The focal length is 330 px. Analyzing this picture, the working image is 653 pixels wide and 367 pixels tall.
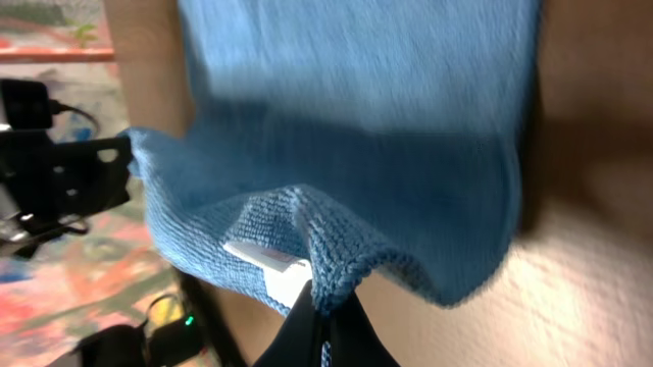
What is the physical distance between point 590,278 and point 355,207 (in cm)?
9.1

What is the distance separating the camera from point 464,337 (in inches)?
4.81

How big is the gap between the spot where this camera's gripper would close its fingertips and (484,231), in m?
0.056

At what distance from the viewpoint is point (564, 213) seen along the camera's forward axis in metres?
0.086

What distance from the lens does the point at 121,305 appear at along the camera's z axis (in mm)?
1253

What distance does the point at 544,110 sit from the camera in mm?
85

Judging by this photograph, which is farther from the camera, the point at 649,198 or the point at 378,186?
the point at 378,186

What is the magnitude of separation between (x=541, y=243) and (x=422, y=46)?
7.1 centimetres

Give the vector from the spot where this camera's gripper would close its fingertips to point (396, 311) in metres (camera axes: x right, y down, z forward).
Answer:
(0.034, 0.025, 0.056)

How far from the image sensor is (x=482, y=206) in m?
0.105

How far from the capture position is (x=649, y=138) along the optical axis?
7.0 centimetres

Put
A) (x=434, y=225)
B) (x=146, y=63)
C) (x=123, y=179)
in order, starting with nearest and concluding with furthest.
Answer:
(x=434, y=225) → (x=123, y=179) → (x=146, y=63)

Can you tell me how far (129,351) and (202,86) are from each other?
37.4cm

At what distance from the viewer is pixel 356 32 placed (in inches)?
5.19

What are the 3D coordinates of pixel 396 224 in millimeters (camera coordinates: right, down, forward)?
(30, 18, 136)

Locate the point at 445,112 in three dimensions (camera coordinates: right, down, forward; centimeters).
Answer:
(4.0, -2.3, 10.9)

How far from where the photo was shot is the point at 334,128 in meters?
0.158

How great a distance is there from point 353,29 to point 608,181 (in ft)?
0.327

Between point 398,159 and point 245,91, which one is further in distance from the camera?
point 245,91

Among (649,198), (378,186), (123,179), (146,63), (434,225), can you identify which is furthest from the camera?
(146,63)

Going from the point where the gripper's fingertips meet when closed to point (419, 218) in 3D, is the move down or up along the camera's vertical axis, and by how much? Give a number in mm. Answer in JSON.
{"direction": "up", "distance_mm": 21}

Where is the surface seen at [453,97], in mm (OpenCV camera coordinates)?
(42, -27, 105)

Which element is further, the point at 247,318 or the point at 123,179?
the point at 247,318

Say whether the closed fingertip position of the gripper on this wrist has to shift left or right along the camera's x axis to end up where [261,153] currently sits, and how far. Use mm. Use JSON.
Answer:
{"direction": "left", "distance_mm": 42}

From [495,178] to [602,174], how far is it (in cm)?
2.6

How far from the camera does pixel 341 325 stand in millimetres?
67

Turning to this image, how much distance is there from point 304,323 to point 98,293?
56.57 inches
